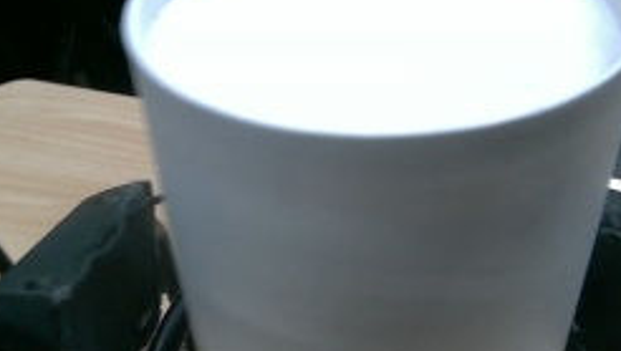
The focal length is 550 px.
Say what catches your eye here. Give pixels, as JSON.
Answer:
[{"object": "smooth white foam cup", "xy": [384, 195]}]

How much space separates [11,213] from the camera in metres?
0.34

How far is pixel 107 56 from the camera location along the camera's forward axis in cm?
136.1

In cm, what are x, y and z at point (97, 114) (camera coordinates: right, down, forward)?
(-15.8, -4.5, 40.7)

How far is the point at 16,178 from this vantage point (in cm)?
36.0

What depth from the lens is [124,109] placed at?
16.10 inches

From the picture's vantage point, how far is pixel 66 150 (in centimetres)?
37.9

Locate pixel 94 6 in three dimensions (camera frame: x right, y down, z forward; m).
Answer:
(-0.502, -0.393, 1.279)

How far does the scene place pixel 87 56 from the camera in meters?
1.34

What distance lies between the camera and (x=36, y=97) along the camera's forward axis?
43.2 cm

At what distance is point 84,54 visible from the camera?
4.366 ft
